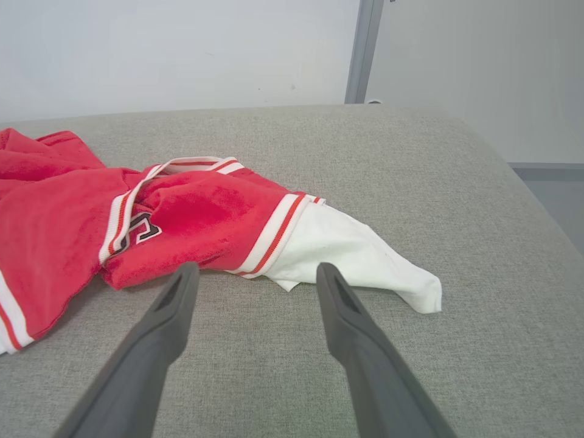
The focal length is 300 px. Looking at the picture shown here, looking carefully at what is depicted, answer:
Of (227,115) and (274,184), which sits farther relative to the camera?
(227,115)

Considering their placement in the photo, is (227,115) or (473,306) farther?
(227,115)

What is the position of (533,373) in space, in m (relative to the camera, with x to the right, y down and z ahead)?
(0.142, 0.091, 0.189)

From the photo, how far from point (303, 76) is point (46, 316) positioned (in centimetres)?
53.6

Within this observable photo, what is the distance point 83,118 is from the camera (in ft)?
1.223

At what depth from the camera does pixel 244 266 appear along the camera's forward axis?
7.60 inches

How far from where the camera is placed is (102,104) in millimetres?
542

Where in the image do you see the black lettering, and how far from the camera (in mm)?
(141,229), 198 mm

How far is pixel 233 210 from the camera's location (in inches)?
7.60

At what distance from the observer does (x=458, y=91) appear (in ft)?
2.135

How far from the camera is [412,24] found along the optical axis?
54.8cm

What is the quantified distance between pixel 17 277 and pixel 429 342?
27.5 cm

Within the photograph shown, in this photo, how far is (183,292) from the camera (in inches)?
3.38

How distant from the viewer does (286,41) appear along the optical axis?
20.09 inches

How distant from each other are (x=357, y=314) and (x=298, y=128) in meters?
0.305

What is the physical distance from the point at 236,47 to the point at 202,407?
20.91 inches

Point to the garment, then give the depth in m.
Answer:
(47, 231), 0.185 m

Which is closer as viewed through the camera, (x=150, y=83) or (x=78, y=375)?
(x=78, y=375)

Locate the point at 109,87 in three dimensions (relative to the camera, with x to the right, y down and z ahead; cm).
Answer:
(-34.5, -25.1, 52.2)
